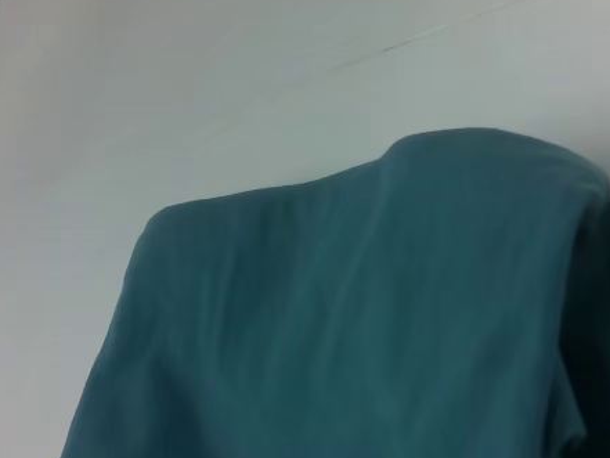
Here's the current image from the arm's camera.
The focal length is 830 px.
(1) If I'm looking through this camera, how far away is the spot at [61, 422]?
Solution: Close to 42.3 centimetres.
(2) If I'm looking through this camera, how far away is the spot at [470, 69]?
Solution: Close to 35.6 centimetres.
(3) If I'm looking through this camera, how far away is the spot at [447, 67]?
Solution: Close to 36.7 centimetres.
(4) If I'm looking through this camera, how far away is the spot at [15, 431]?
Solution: Close to 45.0 centimetres.
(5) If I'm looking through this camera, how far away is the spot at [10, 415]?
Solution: Close to 46.3 centimetres.
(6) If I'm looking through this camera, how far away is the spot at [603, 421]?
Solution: Close to 22.6 centimetres.
